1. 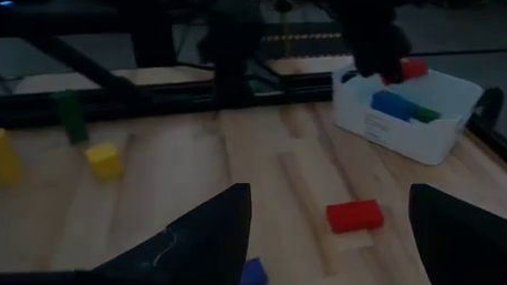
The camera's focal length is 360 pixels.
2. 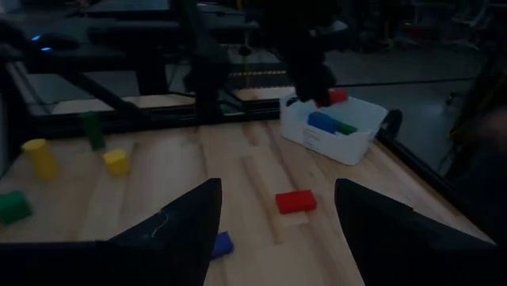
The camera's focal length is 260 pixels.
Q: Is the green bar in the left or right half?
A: Left.
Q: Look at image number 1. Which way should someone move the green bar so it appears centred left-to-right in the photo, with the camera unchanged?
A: Right.
